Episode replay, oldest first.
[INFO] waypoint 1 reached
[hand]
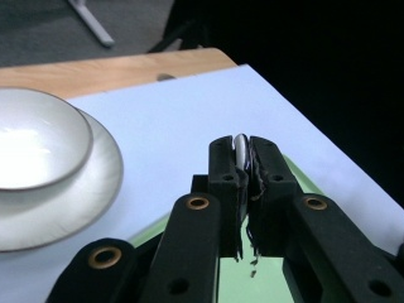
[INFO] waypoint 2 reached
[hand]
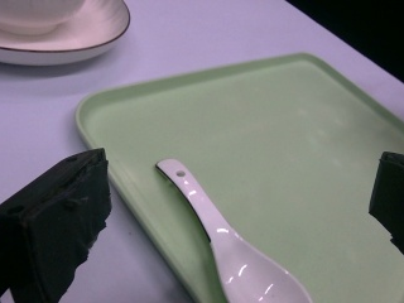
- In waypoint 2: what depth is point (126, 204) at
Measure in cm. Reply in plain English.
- I'd say 17.0 cm.
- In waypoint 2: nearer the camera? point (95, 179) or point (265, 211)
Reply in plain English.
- The nearer one is point (95, 179).
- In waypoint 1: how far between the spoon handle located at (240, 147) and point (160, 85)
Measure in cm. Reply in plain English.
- ~41.6 cm
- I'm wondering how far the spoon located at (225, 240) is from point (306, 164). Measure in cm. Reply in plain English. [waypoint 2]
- Close to 13.0 cm.
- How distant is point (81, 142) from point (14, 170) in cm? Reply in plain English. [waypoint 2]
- About 4.4 cm, straight-line.
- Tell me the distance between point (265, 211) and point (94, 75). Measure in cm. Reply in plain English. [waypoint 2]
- It comes to 19.0 cm.
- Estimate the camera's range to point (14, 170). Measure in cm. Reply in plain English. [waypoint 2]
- I'd estimate 17.1 cm.
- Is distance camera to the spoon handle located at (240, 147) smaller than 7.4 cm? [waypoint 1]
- No.
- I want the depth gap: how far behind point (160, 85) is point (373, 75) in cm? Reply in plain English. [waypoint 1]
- Point (373, 75) is 50.8 cm farther back.
